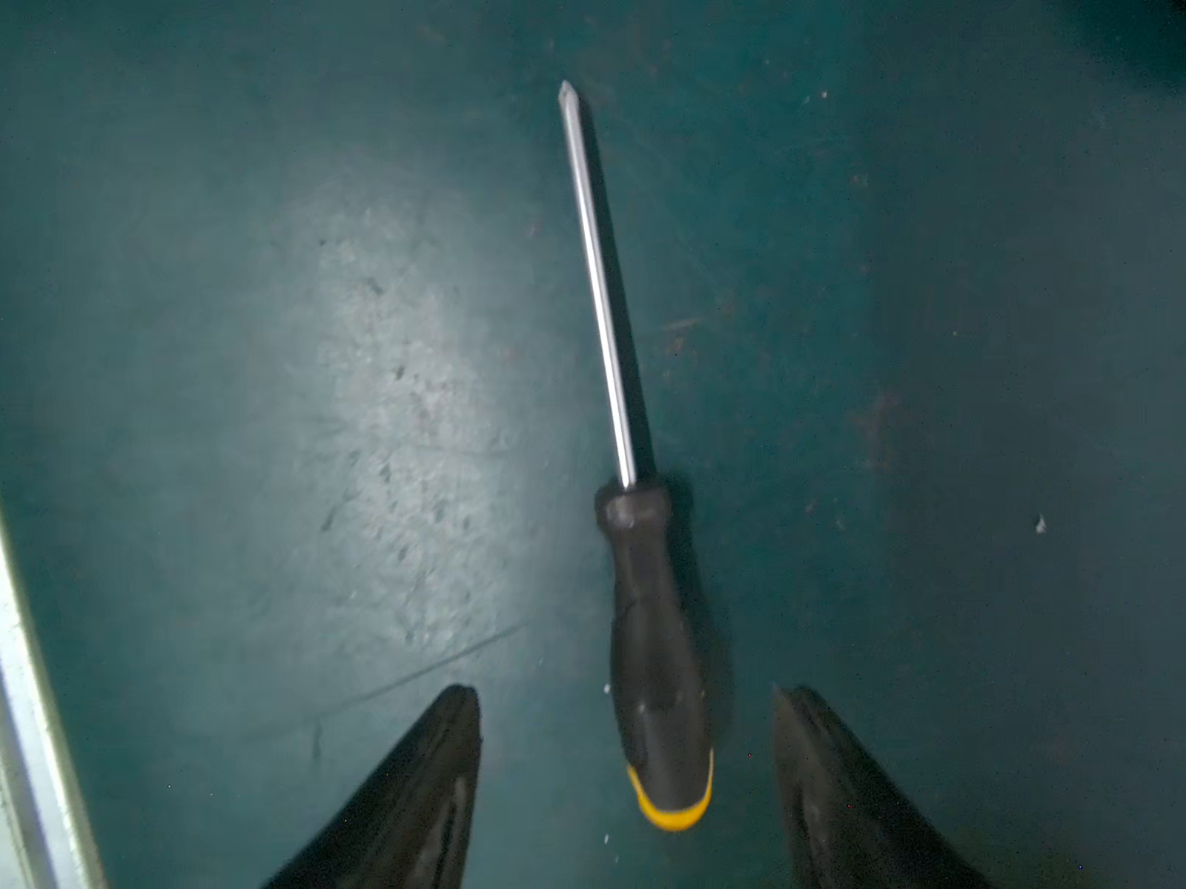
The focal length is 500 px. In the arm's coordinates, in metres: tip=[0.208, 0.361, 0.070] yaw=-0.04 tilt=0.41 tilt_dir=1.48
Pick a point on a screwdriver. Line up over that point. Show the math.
Screwdriver: at (659, 705)
Spot straight below the gripper: (620, 618)
Gap right in the image ~ 0.011 m
Gap up in the image ~ -0.021 m
Image right, in the arm's axes = (cos(yaw), sin(yaw)) = (cos(-0.04), sin(-0.04)) = (0.999, -0.040)
Image up, in the arm's axes = (-sin(yaw), cos(yaw)) = (0.040, 0.999)
Move = gap right * image right + gap up * image up = 0.011 * (0.999, -0.040) + (-0.021) * (0.040, 0.999) = (0.010, -0.021) m
Target = tip + move = (0.208, 0.361) + (0.010, -0.021) = (0.218, 0.340) m
Length of the move = sqrt(0.010**2 + (-0.021)**2) = 0.023 m
Lined up before moving (within 0.02 m)? 0.023 >= 0.02, so no
